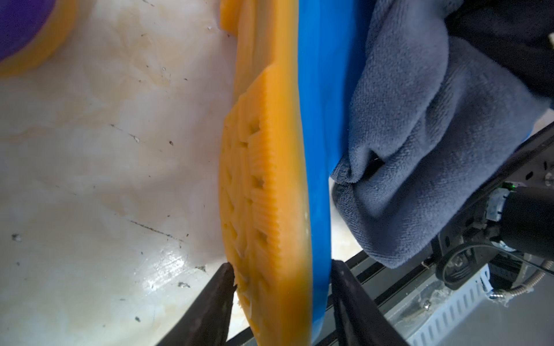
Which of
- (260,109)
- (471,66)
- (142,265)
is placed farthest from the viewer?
(142,265)

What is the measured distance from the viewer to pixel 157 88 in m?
0.117

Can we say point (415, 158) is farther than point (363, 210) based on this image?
No

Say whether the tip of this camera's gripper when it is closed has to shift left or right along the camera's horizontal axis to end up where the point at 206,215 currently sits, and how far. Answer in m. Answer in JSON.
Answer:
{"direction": "left", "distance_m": 0.048}

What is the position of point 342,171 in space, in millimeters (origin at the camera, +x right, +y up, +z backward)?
(43, -3, -132)

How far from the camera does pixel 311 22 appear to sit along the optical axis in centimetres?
6.4

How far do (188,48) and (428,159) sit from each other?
156 millimetres

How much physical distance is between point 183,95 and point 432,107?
0.143 metres

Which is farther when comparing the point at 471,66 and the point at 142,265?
the point at 142,265

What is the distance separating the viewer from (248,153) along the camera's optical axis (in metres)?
0.072

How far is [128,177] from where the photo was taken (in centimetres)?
11.5

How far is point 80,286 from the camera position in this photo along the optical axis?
0.110m

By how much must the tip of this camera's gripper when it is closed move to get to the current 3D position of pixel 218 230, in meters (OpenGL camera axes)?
(-0.041, 0.010, -0.037)

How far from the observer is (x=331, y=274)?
0.252 feet

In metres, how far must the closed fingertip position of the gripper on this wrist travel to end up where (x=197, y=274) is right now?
0.066

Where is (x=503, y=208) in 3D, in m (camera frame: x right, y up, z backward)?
(0.232, -0.040, -0.198)

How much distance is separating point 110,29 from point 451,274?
333 mm

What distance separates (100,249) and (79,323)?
0.041m

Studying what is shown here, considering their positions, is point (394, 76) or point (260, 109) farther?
point (394, 76)

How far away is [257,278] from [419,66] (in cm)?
11.6

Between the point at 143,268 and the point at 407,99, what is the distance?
175 millimetres

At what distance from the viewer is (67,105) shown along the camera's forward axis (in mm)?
105

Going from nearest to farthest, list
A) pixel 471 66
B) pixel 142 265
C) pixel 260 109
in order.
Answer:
pixel 260 109, pixel 471 66, pixel 142 265

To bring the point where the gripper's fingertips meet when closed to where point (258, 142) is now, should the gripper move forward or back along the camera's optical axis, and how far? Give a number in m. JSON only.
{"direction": "back", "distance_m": 0.033}

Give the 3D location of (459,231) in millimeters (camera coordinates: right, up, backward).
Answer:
(185, -62, -197)

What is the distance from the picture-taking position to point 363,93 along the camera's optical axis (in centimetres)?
10.7

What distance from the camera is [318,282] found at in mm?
66
